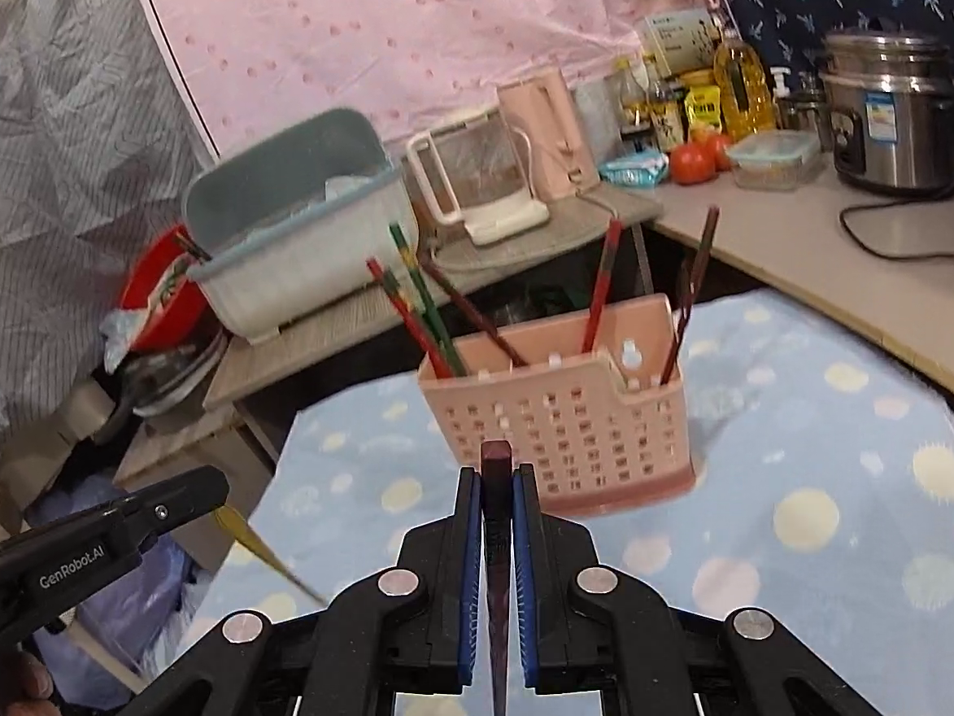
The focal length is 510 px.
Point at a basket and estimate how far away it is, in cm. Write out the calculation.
Position in the image: (606, 435)
Edge pixels: (448, 443), (683, 392)
Apparent size = sqrt((683 - 448)^2 + (443 - 392)^2) = 240 px
Physical size ≈ 18.0 cm
Depth = focal length * physical size / apparent size = 510 * 18.0 / 240 = 38.2 cm
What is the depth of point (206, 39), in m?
0.745
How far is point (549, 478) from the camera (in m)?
0.389
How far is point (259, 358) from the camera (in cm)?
78.9
